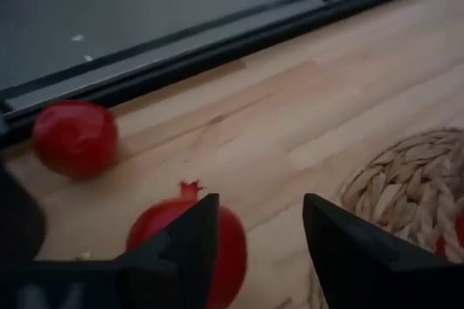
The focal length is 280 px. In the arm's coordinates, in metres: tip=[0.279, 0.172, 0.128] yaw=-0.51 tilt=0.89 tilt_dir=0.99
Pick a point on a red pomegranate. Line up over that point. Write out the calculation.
Red pomegranate: pixel (232, 249)
Where the gripper would land: (246, 252)
Gap right in the image ≈ -0.009 m
Gap up in the image ≈ 0.001 m
Image right, in the arm's axes = (cos(yaw), sin(yaw)) = (cos(-0.51), sin(-0.51)) = (0.873, -0.488)
Image up, in the arm's axes = (-sin(yaw), cos(yaw)) = (0.488, 0.873)
Move = gap right × image right + gap up × image up = -0.009 × (0.873, -0.488) + 0.001 × (0.488, 0.873) = (-0.007, 0.005) m
Target = tip + move = (0.279, 0.172) + (-0.007, 0.005) = (0.272, 0.177) m
Length of the move = √((-0.007)² + 0.005²) = 0.009 m
Lined up already (within 0.02 m)? 0.009 < 0.02, so yes
